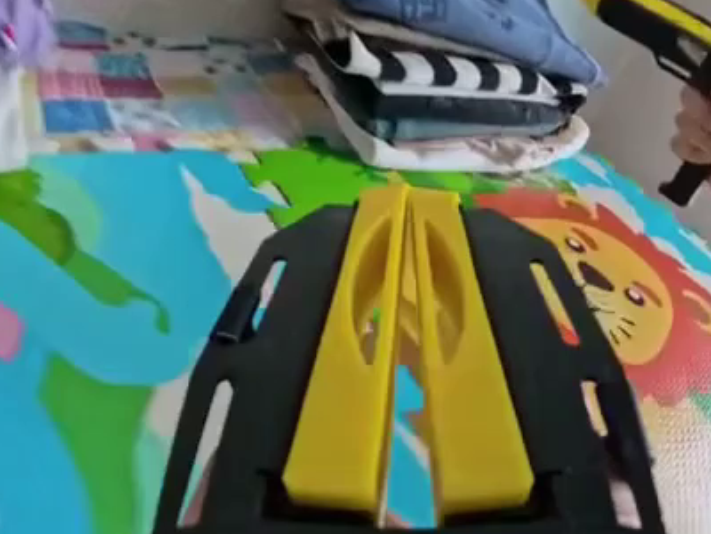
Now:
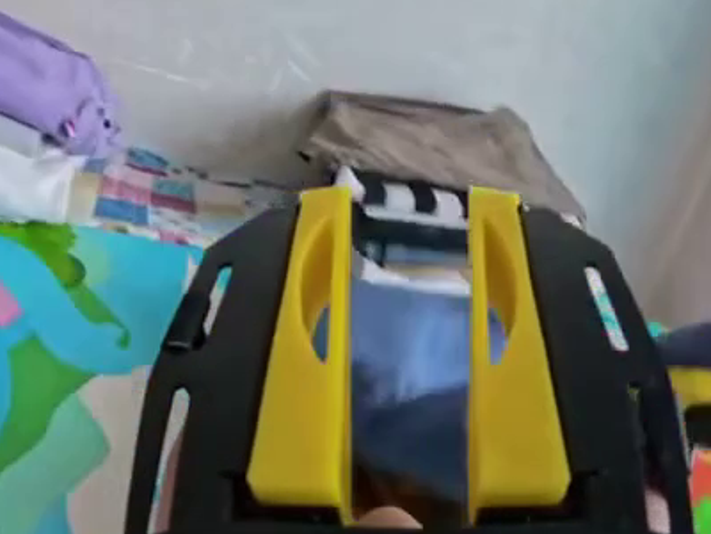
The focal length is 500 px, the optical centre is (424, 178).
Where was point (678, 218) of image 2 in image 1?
[622, 52]
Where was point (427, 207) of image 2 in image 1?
[446, 79]
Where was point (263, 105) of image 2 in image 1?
out of view
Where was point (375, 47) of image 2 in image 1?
out of view
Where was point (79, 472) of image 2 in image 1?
out of view
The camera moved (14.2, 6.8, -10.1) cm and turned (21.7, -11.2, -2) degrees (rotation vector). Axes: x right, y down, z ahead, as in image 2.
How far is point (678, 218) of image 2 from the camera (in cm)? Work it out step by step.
Same point in image 1: (622, 52)
Lens distortion: too large to triangulate
Depth by eye: about 178.1 cm
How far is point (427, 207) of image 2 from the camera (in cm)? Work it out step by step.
Same point in image 1: (446, 79)
Lens distortion: small
Corrected for the turn = (446, 79) rotated by (-21.7, 11.2, 2) degrees = (547, 274)
Parallax in x = 547 - 427 = 120 px
Pixels from centre = 547 - 424 = 123 px
Depth = (focal length * move right - pixels from centre * move ahead) / parallax = (500 * 14.2 - 123 * (-10.1)) / 120 = (7100 - (-1242.3)) / 120 = 8342.3 / 120 = 69.5 cm
